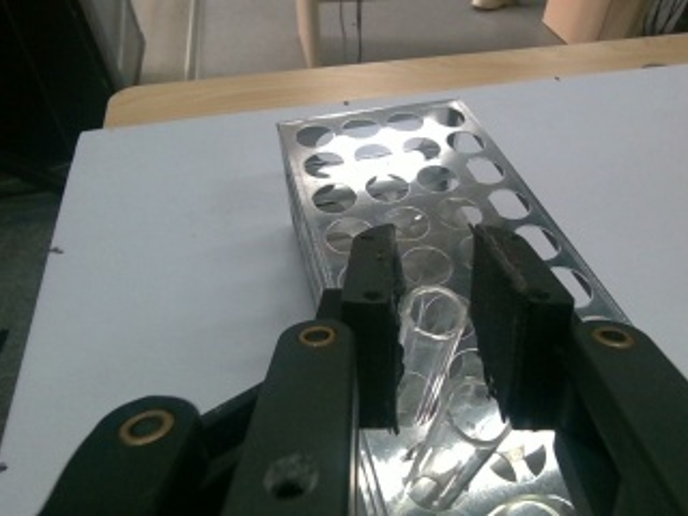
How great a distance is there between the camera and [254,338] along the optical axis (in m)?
0.241

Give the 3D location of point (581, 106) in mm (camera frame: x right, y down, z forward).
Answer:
(203, -130, 381)

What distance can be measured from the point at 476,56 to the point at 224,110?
0.264m

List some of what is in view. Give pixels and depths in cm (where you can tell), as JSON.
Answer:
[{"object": "metal rack", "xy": [416, 162], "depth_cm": 21.5}, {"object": "clear test tube", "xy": [433, 323]}]

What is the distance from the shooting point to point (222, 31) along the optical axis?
2026 mm

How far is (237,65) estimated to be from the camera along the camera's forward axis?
5.960 ft

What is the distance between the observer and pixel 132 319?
9.93 inches

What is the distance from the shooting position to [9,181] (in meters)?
1.325

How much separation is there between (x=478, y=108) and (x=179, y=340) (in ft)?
0.952

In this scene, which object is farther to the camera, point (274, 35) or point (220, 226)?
point (274, 35)

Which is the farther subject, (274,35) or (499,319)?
(274,35)

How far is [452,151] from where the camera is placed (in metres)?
0.220

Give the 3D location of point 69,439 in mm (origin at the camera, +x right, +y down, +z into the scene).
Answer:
(-118, 79, 212)

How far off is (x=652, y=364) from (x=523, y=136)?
325 mm

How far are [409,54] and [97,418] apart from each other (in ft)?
6.025

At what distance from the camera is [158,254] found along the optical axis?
0.282 m

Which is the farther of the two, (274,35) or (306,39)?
(274,35)

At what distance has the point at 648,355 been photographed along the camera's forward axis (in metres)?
0.064
